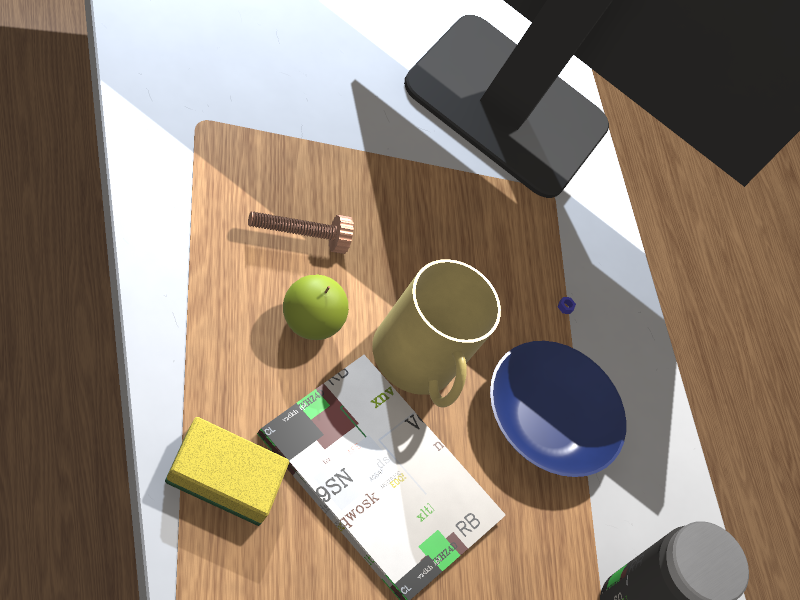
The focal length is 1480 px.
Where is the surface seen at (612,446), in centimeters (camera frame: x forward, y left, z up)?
(148.7, -21.4, -14.7)

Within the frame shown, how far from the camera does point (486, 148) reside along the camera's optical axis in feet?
5.42

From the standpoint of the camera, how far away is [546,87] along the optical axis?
1.62 metres

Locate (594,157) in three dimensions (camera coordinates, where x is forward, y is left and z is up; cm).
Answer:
(172.1, -22.6, 16.6)

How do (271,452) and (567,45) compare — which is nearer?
(271,452)

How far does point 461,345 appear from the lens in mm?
1382

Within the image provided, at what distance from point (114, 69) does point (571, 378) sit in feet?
1.87

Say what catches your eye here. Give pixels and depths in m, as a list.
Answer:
- bolt (320, 230): 1.488 m
- jar (684, 568): 1.302 m

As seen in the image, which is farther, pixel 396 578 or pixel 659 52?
pixel 659 52

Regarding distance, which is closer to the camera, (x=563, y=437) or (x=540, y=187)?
(x=563, y=437)

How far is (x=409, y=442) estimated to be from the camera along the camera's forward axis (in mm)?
1417

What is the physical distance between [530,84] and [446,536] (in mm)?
532

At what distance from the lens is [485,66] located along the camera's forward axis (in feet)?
5.63

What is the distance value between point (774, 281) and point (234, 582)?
64.85 inches

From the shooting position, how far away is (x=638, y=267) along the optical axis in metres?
1.66

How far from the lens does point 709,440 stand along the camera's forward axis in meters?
2.44

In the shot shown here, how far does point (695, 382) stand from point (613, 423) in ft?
3.38

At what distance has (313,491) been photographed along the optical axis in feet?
4.44
